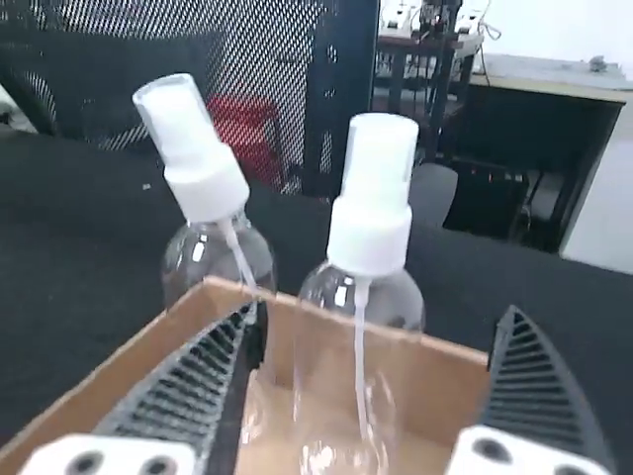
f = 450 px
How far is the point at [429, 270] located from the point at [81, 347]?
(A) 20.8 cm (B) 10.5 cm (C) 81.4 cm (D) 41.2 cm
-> (A) 20.8 cm
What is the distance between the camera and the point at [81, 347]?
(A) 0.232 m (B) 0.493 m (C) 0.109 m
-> (A) 0.232 m
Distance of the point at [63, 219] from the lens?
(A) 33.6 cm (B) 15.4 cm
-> (A) 33.6 cm
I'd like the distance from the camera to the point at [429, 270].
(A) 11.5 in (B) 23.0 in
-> (A) 11.5 in
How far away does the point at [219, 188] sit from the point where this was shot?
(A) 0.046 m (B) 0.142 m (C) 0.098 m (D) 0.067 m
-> (B) 0.142 m
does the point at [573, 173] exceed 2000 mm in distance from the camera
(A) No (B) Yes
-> (A) No
